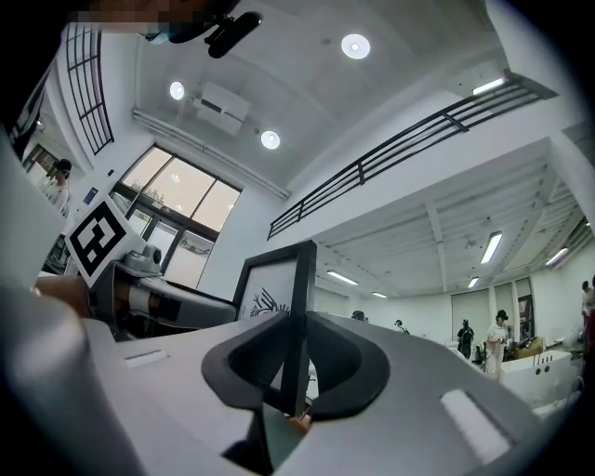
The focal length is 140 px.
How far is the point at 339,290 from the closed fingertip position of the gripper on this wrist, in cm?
573.2

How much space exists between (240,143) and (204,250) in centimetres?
345.2

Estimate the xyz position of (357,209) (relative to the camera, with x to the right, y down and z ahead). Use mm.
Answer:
(778, -395, 1688)

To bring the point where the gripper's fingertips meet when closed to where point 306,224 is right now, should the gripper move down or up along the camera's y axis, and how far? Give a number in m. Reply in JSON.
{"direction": "up", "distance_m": 0.344}

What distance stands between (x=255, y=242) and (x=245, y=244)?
28.1 cm

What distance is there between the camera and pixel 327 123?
320.1 cm

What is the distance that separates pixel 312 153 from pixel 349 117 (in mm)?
1506

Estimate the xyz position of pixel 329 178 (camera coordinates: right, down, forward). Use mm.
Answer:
(665, -1254, 2669)

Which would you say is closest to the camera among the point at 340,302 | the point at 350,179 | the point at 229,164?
the point at 350,179

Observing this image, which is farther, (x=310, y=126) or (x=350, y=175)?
(x=310, y=126)

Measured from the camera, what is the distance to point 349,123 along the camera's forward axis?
3050mm

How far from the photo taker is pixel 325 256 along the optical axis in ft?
9.25

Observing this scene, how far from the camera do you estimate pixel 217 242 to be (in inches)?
129.60

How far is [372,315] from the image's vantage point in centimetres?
499.4

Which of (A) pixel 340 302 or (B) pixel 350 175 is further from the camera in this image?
(A) pixel 340 302

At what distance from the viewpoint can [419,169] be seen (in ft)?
3.69

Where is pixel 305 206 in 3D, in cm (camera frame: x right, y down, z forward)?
(18.3, -72.7, 296.8)

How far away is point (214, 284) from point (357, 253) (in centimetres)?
334.4

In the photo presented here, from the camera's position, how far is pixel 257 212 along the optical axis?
405.1cm

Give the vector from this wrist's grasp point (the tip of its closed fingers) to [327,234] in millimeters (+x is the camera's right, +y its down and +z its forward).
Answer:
(477, -139, 1991)

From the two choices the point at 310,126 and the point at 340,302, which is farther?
the point at 340,302

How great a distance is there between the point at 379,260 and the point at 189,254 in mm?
4585

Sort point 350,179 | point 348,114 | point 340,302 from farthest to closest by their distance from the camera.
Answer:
point 340,302
point 348,114
point 350,179

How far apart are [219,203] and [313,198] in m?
2.86

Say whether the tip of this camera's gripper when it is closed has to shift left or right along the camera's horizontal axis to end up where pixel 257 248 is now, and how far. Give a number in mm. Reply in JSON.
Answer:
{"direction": "left", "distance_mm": 1116}

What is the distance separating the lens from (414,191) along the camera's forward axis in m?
1.11

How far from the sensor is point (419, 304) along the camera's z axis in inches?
150.46
